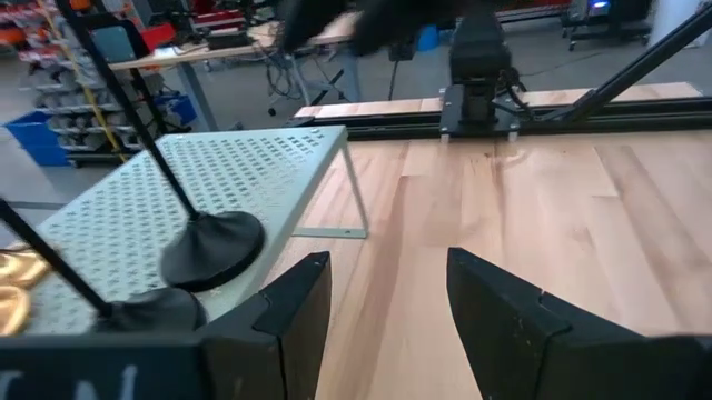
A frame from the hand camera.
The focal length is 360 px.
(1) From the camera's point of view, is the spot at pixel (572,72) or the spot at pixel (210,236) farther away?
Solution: the spot at pixel (572,72)
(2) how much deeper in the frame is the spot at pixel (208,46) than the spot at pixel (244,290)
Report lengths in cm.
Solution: roughly 185.0 cm
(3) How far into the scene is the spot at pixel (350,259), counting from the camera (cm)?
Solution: roughly 42.0 cm
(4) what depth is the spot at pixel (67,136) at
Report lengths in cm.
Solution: roughly 279.6 cm
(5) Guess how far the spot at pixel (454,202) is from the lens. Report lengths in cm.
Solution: roughly 47.2 cm
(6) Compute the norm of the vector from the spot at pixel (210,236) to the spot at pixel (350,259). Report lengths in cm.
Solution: roughly 22.2 cm
